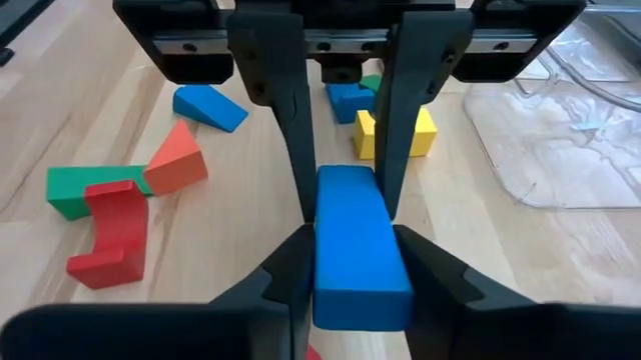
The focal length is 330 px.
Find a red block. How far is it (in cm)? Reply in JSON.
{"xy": [112, 266], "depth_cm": 18.3}
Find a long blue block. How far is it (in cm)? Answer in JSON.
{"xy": [351, 98], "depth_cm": 28.5}
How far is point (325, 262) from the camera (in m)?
0.084
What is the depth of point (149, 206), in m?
0.236
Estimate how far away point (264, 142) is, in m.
0.281
